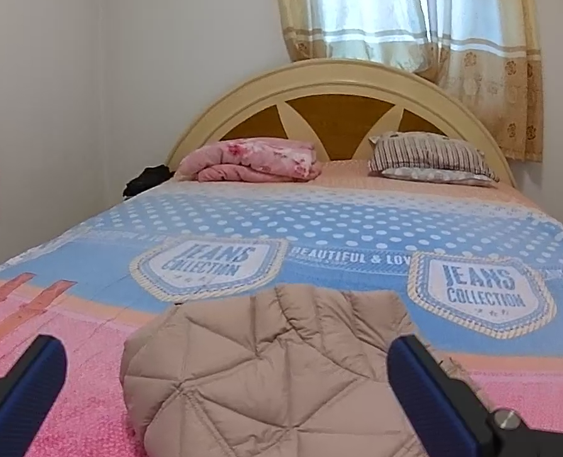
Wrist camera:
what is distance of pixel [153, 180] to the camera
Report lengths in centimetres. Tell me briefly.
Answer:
193.7cm, roughly.
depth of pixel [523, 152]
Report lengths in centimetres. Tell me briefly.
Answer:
Approximately 177.2cm.
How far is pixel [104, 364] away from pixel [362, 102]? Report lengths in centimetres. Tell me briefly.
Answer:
Estimated: 177.5cm.
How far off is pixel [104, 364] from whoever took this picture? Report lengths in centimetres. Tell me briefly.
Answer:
About 47.2cm.
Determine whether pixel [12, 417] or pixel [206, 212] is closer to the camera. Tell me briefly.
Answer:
pixel [12, 417]
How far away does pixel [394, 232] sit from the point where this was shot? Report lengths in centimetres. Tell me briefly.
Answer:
It's 101.3cm away.
